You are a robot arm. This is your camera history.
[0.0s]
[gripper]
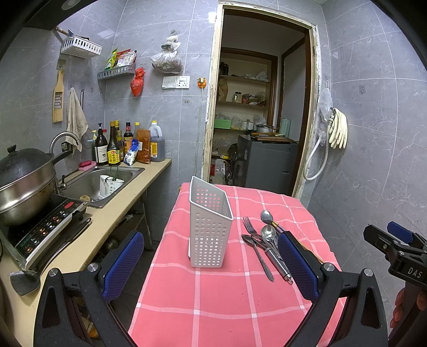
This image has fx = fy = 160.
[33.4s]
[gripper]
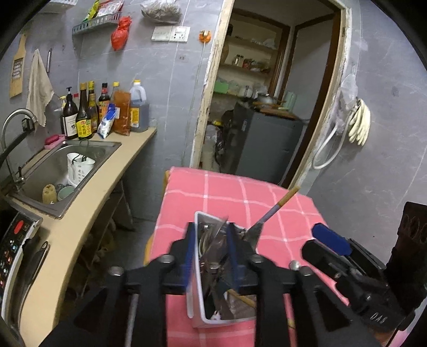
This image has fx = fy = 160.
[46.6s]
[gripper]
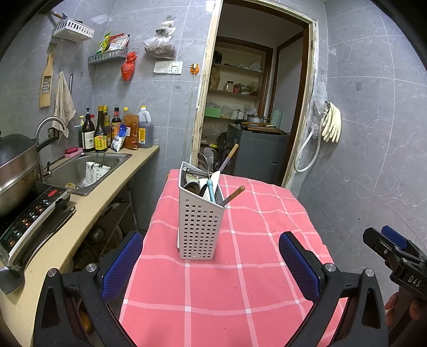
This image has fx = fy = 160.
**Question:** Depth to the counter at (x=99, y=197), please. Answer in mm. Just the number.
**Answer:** 423

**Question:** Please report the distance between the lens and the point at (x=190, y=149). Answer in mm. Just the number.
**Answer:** 1016

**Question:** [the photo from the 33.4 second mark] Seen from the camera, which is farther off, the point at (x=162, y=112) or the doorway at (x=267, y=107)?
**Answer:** doorway at (x=267, y=107)

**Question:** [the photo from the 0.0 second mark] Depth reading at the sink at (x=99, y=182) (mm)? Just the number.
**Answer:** 780

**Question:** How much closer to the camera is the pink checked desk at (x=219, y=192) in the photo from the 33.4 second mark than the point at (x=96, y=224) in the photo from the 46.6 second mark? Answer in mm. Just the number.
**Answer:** 310

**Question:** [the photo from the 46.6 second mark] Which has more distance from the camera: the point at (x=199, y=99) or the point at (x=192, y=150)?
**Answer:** point at (x=192, y=150)

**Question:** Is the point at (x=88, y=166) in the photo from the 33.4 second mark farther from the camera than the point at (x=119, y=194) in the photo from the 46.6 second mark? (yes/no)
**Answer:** No.

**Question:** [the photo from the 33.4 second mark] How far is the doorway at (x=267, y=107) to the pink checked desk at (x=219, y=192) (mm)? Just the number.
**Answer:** 1120

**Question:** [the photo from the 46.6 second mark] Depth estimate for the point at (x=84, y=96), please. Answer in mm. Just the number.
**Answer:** 697

